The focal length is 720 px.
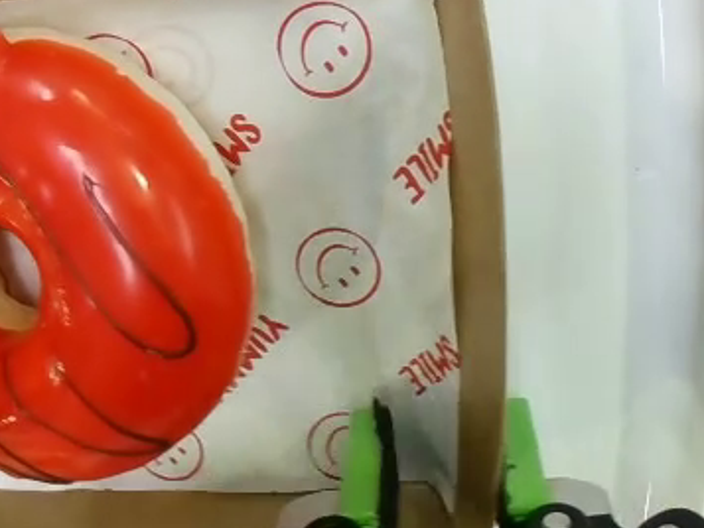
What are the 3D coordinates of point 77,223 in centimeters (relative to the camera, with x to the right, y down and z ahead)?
(-4.5, -0.6, 11.2)

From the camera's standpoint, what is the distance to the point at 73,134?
0.109 metres

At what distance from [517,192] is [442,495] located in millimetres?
73

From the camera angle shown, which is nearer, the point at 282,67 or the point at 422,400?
the point at 282,67

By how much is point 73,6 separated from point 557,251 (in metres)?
0.108

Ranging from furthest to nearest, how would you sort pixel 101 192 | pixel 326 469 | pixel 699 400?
pixel 326 469 > pixel 699 400 > pixel 101 192

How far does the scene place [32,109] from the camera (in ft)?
0.355

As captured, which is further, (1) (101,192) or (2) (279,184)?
(2) (279,184)

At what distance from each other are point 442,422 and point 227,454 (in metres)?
0.051

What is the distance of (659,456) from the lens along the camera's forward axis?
0.491 ft

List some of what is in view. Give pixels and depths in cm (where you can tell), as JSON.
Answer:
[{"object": "brown cardboard tray", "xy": [470, 152], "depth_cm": 12.4}, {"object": "red-glazed donut", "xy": [38, 259]}]

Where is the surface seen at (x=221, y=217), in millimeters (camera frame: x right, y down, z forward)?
(-22, -8, 118)

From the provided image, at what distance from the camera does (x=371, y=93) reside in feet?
0.427

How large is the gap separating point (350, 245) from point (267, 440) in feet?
0.173

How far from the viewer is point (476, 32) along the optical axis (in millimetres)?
112

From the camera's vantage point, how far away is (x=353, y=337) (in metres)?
0.150

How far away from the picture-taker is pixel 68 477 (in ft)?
0.441

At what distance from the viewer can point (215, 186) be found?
0.119 metres
